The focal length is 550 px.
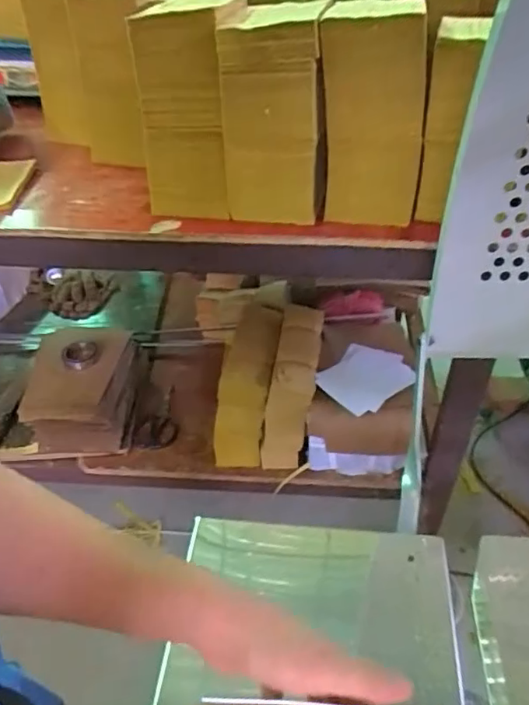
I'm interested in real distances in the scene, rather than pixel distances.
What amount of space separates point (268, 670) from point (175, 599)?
0.217ft

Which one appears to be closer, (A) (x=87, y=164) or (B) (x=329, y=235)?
(B) (x=329, y=235)

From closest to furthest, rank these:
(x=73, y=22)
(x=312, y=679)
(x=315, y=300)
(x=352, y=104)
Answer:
(x=312, y=679) → (x=352, y=104) → (x=73, y=22) → (x=315, y=300)

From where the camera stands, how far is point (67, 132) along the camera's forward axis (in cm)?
113.8

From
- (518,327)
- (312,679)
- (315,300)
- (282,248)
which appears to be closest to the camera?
(312,679)

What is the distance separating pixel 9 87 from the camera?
1.15m

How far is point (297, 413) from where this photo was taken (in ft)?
3.29

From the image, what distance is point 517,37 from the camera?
1.422ft

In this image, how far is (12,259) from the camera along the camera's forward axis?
0.83m

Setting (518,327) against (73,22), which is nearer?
(518,327)

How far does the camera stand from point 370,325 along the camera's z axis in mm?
1156

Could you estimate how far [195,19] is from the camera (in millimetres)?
700

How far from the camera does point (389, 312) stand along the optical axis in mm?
1162

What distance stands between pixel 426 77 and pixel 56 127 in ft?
2.54

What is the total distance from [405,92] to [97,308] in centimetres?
104.2

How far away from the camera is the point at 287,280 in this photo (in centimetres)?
127.6

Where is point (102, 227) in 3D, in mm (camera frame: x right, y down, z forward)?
(-227, -174, 798)

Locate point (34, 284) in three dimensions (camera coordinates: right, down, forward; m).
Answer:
(-0.646, -0.188, 1.590)

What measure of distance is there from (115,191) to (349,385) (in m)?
0.52

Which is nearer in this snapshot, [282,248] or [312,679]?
[312,679]

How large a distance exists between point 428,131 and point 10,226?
58.4cm

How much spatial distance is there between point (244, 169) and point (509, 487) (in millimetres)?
1215

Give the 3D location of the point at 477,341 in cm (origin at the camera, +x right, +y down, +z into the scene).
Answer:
(24.9, -1.2, 64.1)
